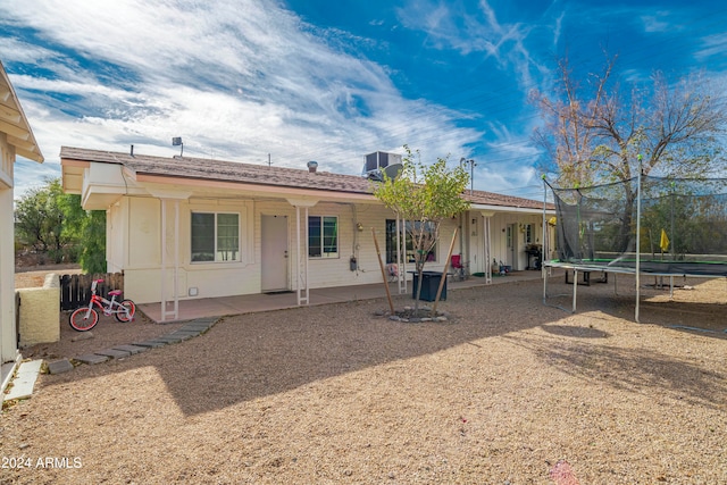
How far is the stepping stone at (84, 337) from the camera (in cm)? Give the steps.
Opposite edges: (71, 338), (94, 334)
True size ≈ 34.6 cm
Size in the image = √((94 − 71)² + (338 − 334)²) = 23 px
Focal length ≈ 390 px
Depth = focal length × true size ÷ size in the image = 390 × 34.6 ÷ 23 = 586.7 cm
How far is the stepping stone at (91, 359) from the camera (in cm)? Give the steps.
Opposite edges: (73, 359), (109, 359)
True size ≈ 43.0 cm
Size in the image = 109 − 73 = 36 px
Depth = focal length × true size ÷ size in the image = 390 × 43.0 ÷ 36 = 465.8 cm
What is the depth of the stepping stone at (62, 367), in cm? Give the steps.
Opposite edges: (47, 370), (72, 364)
True size ≈ 27.9 cm
Size in the image = √((72 − 47)² + (370 − 364)²) = 26 px
Depth = focal length × true size ÷ size in the image = 390 × 27.9 ÷ 26 = 418.5 cm
